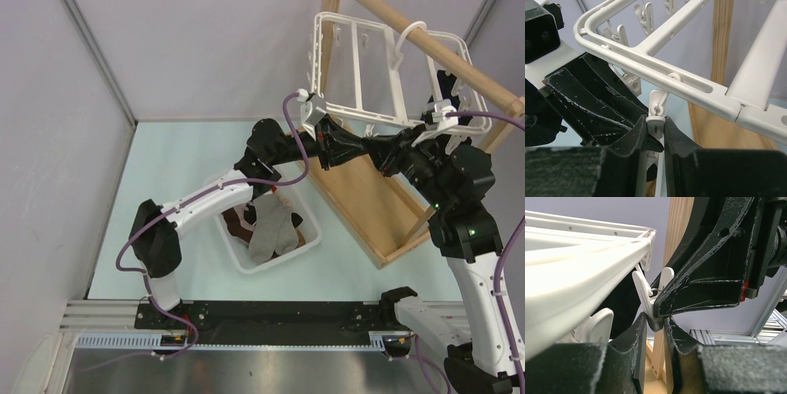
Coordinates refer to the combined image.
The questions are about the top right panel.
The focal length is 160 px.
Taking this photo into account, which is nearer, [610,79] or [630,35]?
[610,79]

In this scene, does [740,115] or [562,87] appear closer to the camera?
[740,115]

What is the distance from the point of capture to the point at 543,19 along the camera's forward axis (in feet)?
0.462

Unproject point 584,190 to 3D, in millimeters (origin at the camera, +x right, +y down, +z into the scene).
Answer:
(-13, 17, 29)

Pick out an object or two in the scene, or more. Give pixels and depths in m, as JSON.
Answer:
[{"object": "small dangling white clip", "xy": [656, 107], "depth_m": 0.131}]

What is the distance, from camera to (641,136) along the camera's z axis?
9.2cm

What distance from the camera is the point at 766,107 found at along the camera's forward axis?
0.346 feet

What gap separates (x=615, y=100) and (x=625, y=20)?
0.716m

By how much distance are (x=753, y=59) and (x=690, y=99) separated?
6.5 cm

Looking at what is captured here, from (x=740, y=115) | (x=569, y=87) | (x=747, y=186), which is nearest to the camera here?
(x=747, y=186)

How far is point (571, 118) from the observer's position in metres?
0.168

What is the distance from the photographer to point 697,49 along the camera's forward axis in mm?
679

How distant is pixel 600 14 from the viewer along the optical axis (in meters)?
0.173

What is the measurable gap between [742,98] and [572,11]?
3.150ft

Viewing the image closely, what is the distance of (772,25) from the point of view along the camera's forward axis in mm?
153

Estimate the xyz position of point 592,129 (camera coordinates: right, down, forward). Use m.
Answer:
(-0.066, 0.030, 0.161)

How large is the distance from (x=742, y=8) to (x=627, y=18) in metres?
0.494

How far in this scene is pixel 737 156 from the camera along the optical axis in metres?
0.033
